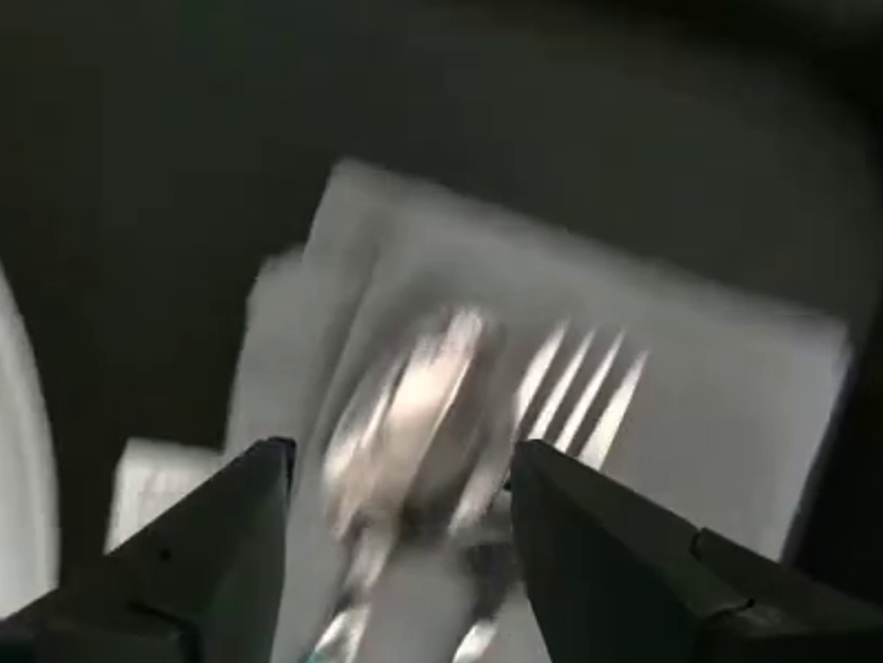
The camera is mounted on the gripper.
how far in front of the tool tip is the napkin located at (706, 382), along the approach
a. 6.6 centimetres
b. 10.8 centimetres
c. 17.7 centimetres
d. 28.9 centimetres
a
